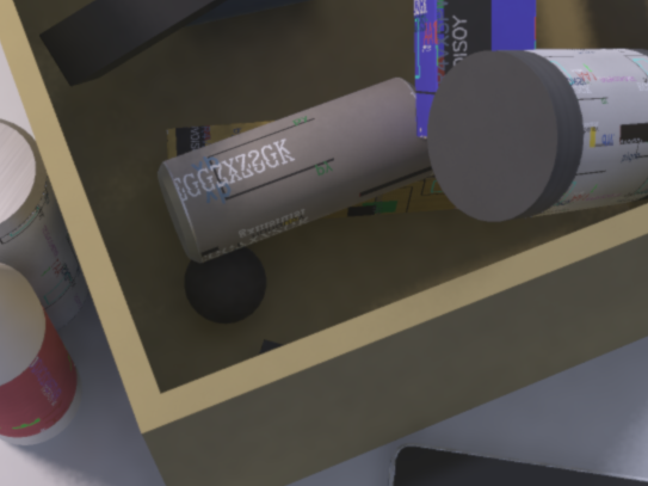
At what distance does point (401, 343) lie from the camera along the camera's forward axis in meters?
0.377

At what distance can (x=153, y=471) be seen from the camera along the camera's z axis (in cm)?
50.8

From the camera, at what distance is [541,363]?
0.502 metres

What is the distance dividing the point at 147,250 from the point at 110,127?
0.276 feet

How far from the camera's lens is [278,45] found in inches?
24.45

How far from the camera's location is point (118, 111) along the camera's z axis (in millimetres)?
597

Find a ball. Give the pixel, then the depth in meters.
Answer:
(226, 285), 0.507 meters

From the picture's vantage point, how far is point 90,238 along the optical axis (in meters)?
0.375

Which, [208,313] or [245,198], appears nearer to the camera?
[245,198]

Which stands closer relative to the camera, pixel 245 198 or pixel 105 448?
pixel 245 198

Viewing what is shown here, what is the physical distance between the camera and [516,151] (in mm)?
388

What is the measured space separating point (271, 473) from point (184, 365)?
0.086 meters

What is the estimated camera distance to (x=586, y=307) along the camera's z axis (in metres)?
0.443

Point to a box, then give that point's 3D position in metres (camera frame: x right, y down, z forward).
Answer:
[137,16], at (-0.093, -0.113, 0.505)

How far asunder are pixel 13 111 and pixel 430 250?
258mm

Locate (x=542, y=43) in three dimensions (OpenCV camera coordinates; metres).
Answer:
(0.127, -0.116, 0.605)

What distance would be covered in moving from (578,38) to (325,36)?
0.494 feet

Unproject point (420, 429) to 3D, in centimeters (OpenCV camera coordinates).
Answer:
(4.9, 9.4, 52.1)
